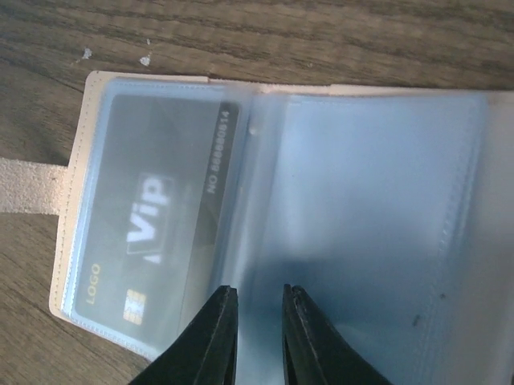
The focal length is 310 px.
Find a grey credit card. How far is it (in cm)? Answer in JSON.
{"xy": [159, 186], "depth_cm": 11.3}
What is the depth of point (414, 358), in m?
0.084
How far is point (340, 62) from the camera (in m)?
0.102
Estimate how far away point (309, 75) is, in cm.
10.5
